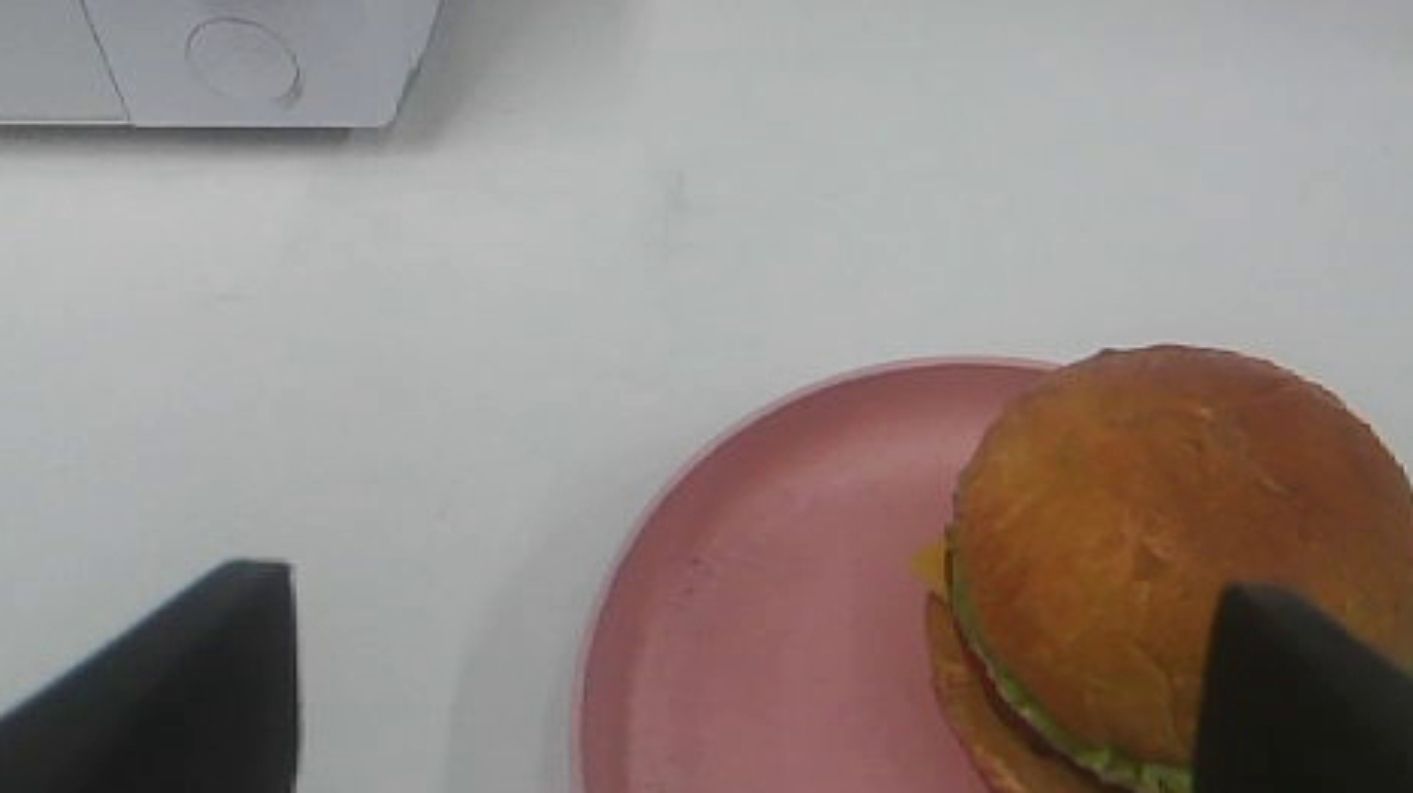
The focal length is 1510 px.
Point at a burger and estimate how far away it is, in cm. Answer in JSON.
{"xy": [1175, 537], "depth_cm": 30.1}
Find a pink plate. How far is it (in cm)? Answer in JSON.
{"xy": [767, 737], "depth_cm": 37.2}
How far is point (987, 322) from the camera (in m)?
0.481
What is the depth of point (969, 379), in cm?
43.0
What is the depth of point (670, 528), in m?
0.400
